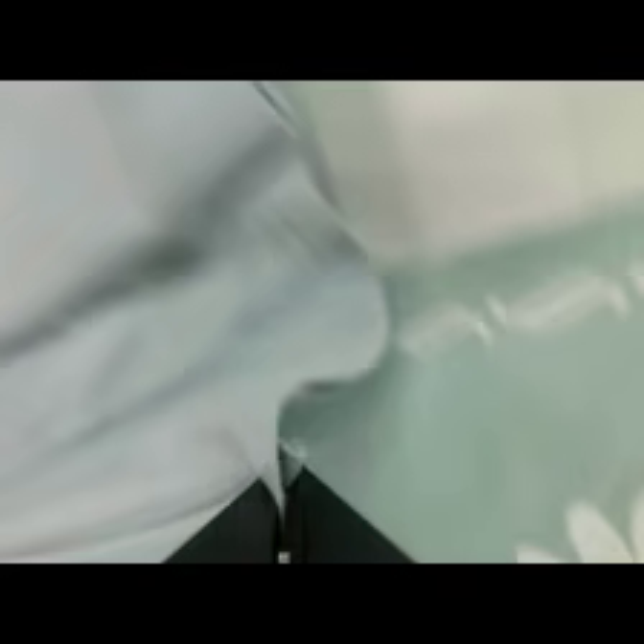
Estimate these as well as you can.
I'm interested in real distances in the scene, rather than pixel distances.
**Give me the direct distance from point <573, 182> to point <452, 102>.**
3.7 centimeters

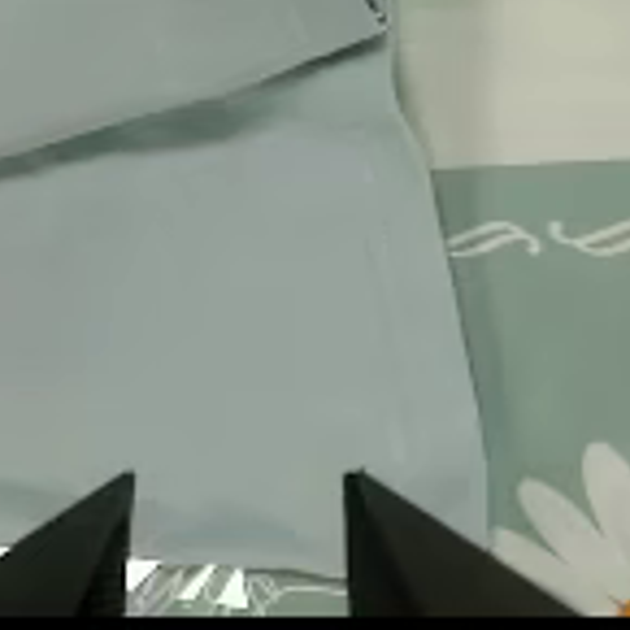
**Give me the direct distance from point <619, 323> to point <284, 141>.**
10.1 centimeters

